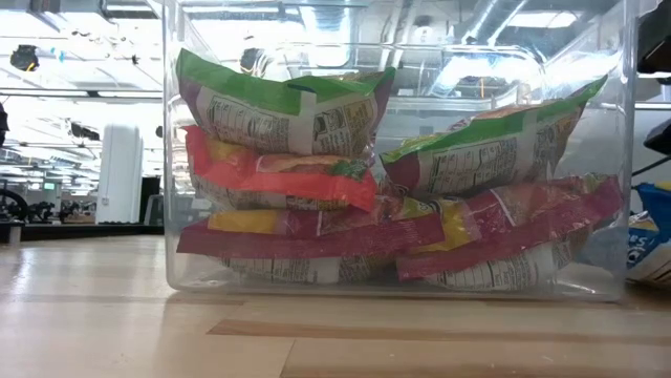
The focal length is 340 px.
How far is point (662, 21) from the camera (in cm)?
20.8
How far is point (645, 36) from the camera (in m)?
0.23
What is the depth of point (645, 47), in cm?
22.4
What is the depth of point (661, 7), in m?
0.21
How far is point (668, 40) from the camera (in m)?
0.20
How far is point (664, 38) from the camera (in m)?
0.20
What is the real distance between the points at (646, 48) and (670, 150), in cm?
10.4
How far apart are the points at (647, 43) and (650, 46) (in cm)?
0.6
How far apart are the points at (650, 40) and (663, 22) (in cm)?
1.3
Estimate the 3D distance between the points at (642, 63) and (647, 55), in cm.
0.6
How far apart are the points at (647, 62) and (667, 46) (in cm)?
1.7
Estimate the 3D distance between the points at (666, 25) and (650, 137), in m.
0.11
